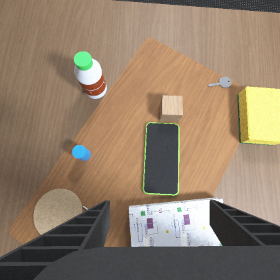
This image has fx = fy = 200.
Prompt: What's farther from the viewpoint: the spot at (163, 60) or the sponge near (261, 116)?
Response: spot at (163, 60)

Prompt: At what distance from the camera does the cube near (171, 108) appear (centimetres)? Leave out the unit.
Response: 40.0

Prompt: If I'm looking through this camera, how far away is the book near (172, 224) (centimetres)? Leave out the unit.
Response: 36.1

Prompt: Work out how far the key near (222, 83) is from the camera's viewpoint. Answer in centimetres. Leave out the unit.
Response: 45.7

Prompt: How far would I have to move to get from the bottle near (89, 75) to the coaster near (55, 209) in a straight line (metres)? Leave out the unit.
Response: 0.263

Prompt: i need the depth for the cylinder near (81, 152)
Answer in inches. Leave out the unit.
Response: 14.9

